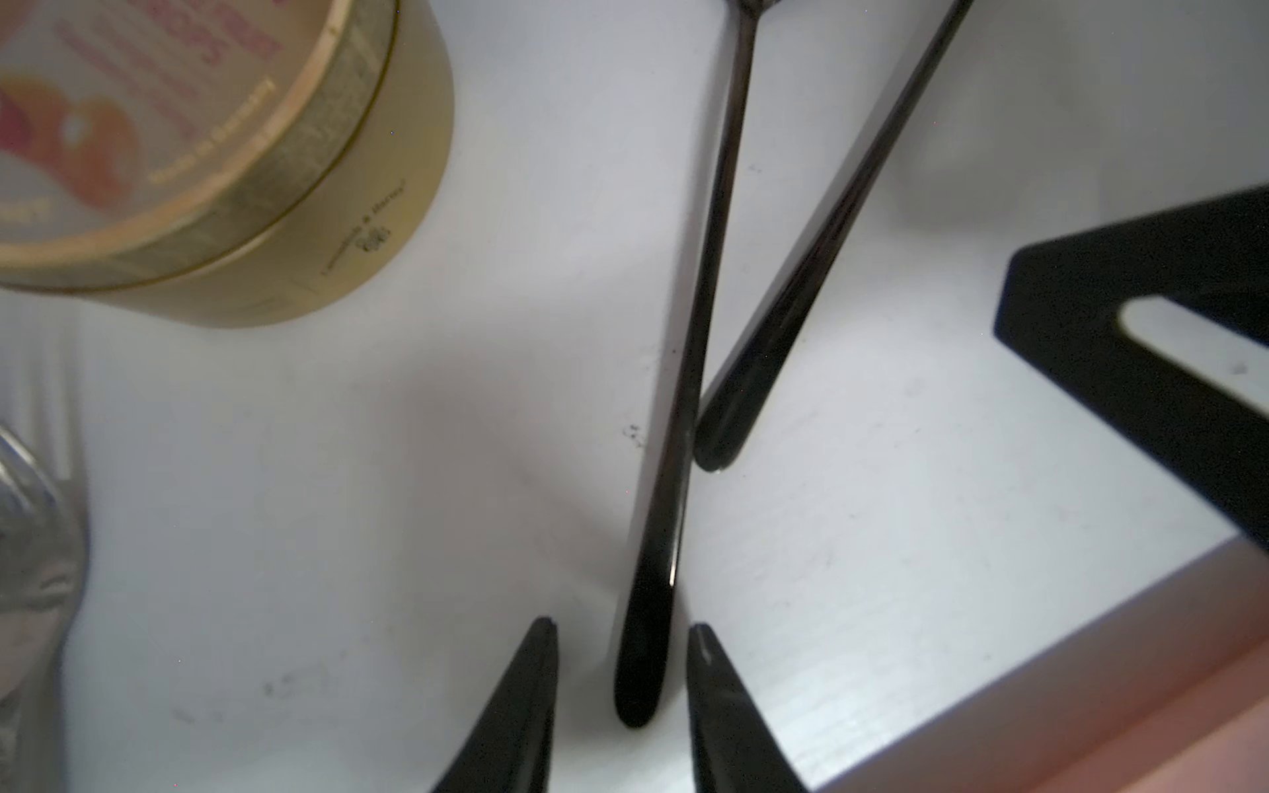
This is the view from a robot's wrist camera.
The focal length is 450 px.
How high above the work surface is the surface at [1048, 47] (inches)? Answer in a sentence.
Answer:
Its height is 0.0 inches.
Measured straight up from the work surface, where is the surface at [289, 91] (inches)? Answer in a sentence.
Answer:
It's 1.5 inches up.
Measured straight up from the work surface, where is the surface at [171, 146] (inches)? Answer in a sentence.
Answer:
It's 1.5 inches up.
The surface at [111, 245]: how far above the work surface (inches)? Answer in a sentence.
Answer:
Its height is 1.5 inches.
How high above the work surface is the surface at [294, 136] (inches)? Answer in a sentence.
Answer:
It's 1.4 inches up.
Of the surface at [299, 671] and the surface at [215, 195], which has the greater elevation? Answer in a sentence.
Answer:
It's the surface at [215, 195].
